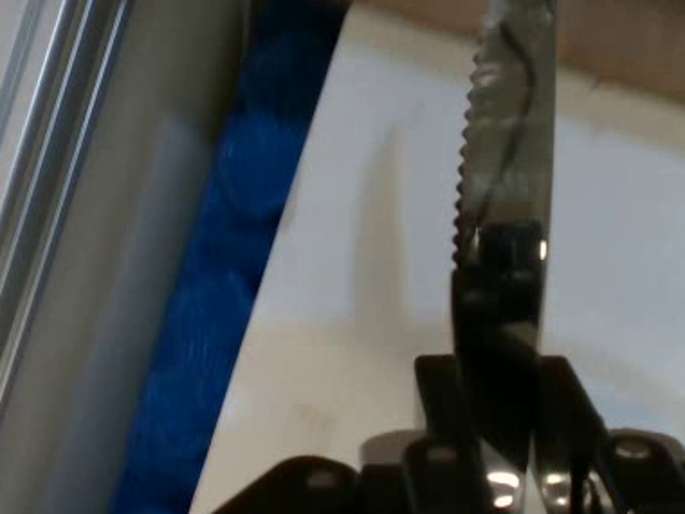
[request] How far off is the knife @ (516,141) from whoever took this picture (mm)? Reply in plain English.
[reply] From where the picture was taken, the knife @ (516,141) is about 161 millimeters away.
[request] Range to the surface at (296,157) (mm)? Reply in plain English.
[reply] From the viewpoint of this photo, the surface at (296,157) is 618 millimeters away.
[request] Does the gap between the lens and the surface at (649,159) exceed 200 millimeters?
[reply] yes
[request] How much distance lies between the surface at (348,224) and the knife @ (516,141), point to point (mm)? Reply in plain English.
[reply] The distance of the surface at (348,224) from the knife @ (516,141) is about 263 millimeters.
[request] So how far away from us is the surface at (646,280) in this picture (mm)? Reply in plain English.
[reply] From where the picture was taken, the surface at (646,280) is about 391 millimeters away.
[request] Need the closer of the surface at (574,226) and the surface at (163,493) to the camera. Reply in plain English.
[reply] Of the two, the surface at (574,226) and the surface at (163,493), the one nearest the camera is the surface at (574,226).
